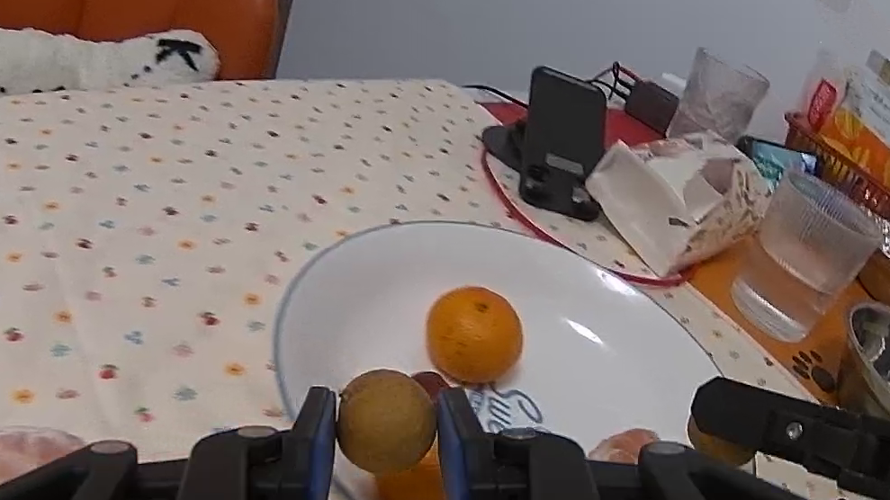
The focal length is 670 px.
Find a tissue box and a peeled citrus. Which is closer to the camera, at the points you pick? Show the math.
Tissue box: at (684, 198), depth: about 40.8 cm
Peeled citrus: at (474, 327), depth: about 27.8 cm
Compare the depths: 27.8 < 40.8
Answer: peeled citrus
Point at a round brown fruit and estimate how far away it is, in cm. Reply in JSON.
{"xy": [384, 416], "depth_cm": 14.3}
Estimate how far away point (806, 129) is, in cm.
66.1
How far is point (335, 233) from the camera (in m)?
0.377
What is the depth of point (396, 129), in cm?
51.1
